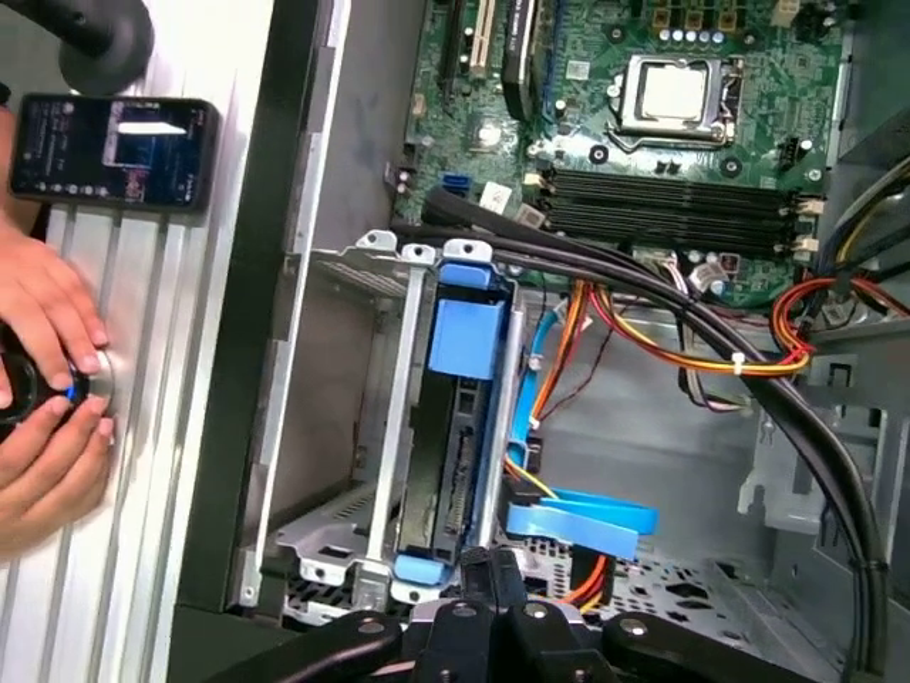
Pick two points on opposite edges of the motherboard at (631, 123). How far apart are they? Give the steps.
True span ≈ 24.8 cm
Edges: (415, 80), (828, 163)
Span in the image = √((828 - 415)² + (163 - 80)²) = 421 px
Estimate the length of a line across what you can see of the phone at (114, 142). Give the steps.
True span ≈ 7.9 cm
Edges: (110, 205), (118, 97)
Span in the image = √((118 - 110)² + (205 - 97)²) = 108 px
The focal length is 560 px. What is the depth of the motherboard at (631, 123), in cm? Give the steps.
Depth = focal length · true span / span in the image = 560 · 24.8 / 421 = 33.0 cm
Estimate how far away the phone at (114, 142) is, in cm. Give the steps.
Depth = focal length · true span / span in the image = 560 · 7.9 / 108 = 41.0 cm
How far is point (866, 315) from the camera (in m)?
0.31
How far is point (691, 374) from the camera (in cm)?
27.4
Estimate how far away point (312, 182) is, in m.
0.20
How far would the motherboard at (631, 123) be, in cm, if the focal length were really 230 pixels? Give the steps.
Depth = focal length · true span / span in the image = 230 · 24.8 / 421 = 13.5 cm
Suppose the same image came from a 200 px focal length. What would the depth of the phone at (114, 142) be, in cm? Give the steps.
Depth = focal length · true span / span in the image = 200 · 7.9 / 108 = 14.6 cm
